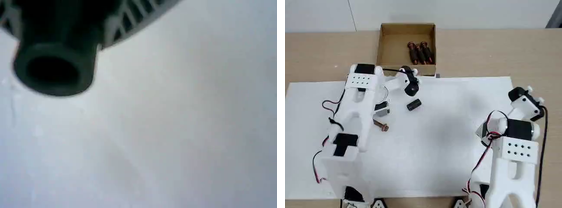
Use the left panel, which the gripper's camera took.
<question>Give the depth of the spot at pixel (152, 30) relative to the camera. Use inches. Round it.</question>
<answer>The spot at pixel (152, 30) sits about 7 in away.</answer>
